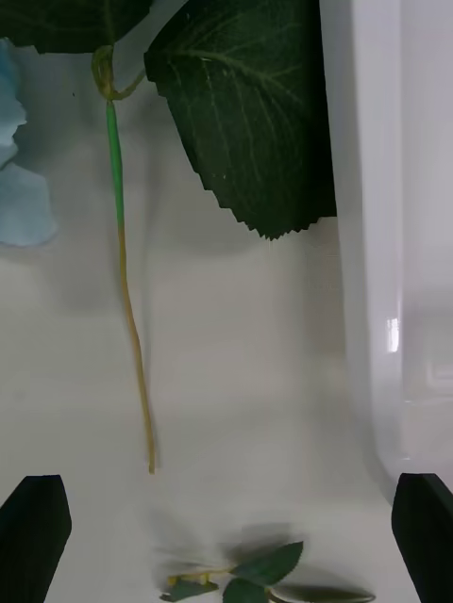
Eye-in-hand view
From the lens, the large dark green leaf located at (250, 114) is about 11.1 cm away.
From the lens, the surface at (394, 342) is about 13.3 cm away.
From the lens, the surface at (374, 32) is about 9.8 cm away.
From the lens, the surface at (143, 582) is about 27.6 cm away.
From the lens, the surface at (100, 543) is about 26.1 cm away.
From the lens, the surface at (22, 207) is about 16.6 cm away.
